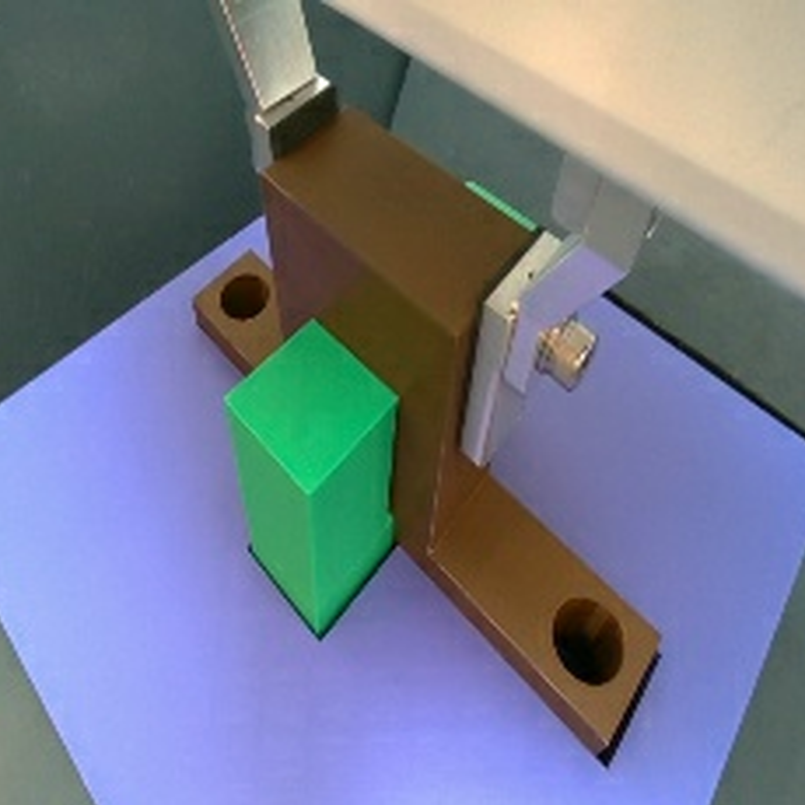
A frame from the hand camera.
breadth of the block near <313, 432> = 4.0 centimetres.
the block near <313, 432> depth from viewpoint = 12.8 centimetres.
